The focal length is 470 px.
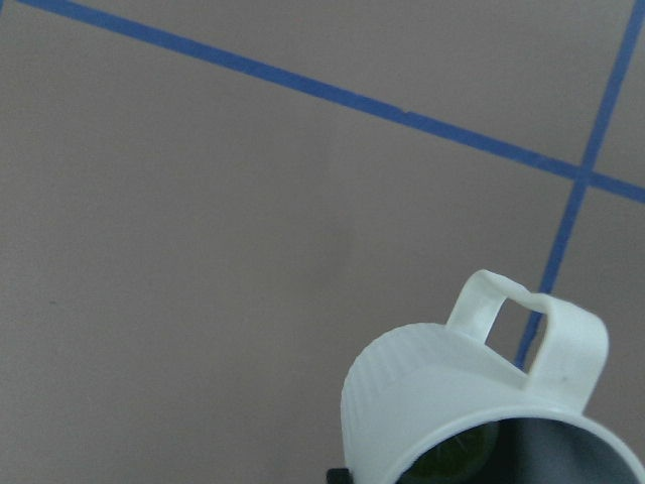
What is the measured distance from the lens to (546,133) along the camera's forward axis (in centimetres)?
35.0

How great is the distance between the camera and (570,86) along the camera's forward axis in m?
0.349

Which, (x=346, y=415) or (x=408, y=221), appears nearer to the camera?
(x=346, y=415)

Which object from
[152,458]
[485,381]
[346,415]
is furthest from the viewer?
[152,458]

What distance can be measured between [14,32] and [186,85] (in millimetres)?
123

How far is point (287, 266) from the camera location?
1.140 ft

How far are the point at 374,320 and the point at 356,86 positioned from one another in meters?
0.174

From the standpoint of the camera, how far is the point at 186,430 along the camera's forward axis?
13.90 inches

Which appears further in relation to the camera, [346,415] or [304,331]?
[304,331]

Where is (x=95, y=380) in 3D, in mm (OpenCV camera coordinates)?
(-168, 101, 346)

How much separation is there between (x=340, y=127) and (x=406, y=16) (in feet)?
0.305

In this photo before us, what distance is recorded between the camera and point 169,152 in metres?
0.336

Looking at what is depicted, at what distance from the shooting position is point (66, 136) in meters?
0.331

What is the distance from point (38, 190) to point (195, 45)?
152 mm

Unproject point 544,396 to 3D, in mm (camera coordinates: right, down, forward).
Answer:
(64, 44, 135)

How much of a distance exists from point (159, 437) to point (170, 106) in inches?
9.62

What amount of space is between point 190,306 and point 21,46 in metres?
0.216

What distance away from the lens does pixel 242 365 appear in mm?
352

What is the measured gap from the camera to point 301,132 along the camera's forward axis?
1.115 ft

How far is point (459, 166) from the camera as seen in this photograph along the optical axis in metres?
0.348

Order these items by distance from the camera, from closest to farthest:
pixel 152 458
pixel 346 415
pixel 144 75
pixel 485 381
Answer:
1. pixel 485 381
2. pixel 346 415
3. pixel 144 75
4. pixel 152 458

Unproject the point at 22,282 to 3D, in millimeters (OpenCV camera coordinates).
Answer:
(-217, 28, 338)
